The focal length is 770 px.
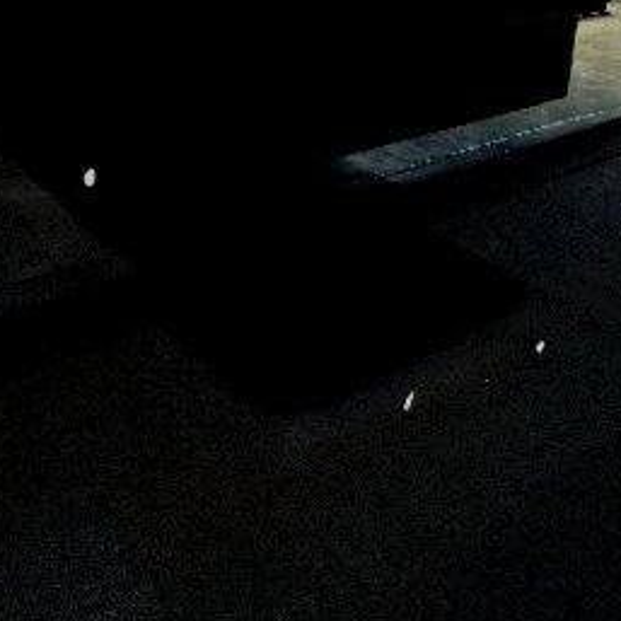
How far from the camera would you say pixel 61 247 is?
6356 millimetres

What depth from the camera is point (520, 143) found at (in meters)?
8.70

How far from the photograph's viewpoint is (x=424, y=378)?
558 centimetres

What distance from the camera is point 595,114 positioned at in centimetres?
970

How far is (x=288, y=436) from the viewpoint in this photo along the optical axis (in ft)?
16.6

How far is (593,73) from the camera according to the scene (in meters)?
11.4

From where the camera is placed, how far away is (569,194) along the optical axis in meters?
8.29
